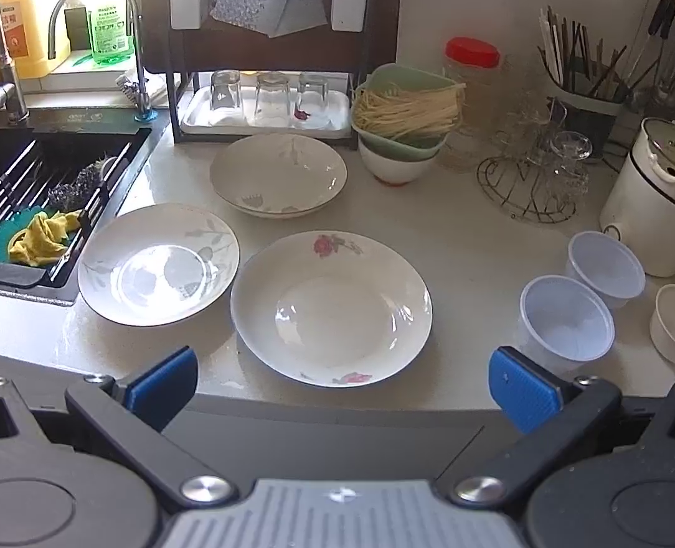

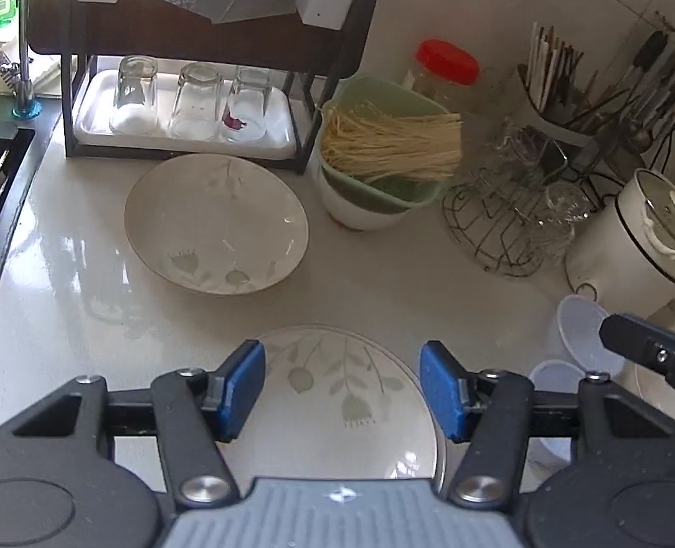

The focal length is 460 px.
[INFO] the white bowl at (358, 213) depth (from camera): 49.3 centimetres
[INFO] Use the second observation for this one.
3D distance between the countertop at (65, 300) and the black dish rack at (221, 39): 33.0 centimetres
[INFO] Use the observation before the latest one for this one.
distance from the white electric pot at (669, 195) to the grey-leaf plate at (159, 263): 66.7 centimetres
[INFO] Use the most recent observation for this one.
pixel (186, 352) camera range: 39.5 centimetres
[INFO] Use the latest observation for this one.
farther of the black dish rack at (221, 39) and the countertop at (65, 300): the black dish rack
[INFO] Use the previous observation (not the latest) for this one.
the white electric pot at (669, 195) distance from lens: 50.5 centimetres
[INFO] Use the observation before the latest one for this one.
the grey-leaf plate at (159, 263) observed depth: 53.7 centimetres
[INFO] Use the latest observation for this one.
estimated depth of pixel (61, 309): 37.1 centimetres
